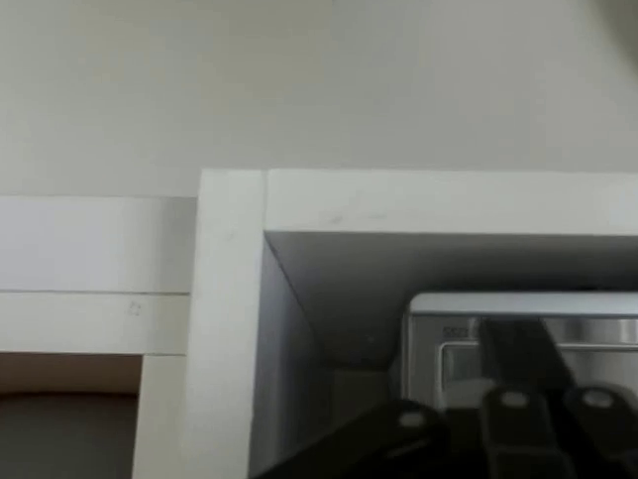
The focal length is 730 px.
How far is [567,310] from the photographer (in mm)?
205

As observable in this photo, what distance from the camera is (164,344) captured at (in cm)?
22.3

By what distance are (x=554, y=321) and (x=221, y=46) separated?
0.522 metres

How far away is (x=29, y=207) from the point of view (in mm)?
238

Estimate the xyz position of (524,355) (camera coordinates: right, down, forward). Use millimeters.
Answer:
(42, 23, 143)

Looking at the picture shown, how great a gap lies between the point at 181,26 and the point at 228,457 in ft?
1.803

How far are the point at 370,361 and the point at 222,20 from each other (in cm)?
34.8

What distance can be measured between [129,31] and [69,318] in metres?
0.501

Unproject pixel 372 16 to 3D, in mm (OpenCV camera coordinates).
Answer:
(48, -198, 660)

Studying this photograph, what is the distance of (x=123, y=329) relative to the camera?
0.225 meters

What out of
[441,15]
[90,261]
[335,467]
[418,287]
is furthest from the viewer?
[441,15]

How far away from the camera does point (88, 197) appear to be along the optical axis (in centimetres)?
23.8

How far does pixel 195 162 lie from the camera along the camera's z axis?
64.3 cm

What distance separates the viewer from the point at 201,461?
19.0 centimetres

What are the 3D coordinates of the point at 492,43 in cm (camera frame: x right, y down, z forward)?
(15.4, -17.3, 64.5)

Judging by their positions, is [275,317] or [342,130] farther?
[342,130]

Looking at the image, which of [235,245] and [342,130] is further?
[342,130]

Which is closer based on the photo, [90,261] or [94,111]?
[90,261]

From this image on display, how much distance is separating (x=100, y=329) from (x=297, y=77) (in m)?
0.462

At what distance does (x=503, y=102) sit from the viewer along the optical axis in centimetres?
63.2

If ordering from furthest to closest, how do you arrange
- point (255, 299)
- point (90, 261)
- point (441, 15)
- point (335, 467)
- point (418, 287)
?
1. point (441, 15)
2. point (418, 287)
3. point (90, 261)
4. point (255, 299)
5. point (335, 467)

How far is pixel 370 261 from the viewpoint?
234mm

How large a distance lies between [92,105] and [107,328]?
478mm
